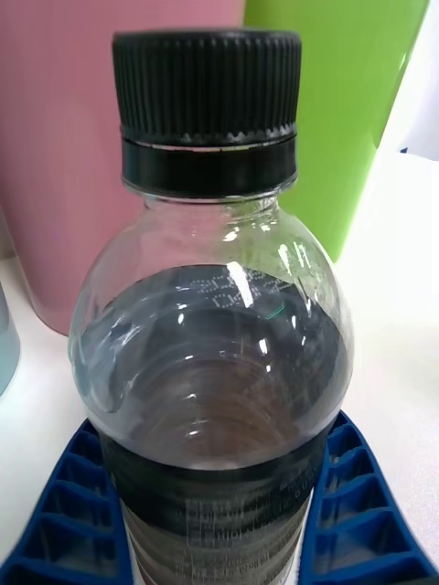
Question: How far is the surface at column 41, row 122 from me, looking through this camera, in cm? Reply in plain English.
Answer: I'd estimate 16.2 centimeters.

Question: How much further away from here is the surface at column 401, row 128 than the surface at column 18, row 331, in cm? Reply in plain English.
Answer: Around 43.2 centimeters, I think.

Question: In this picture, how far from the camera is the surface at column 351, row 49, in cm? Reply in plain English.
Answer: Approximately 22.9 centimeters.

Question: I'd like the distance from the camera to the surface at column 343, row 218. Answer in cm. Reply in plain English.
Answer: About 32.3 centimeters from the camera.

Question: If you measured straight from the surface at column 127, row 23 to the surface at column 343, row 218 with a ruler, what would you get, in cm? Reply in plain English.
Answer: 23.7 centimeters

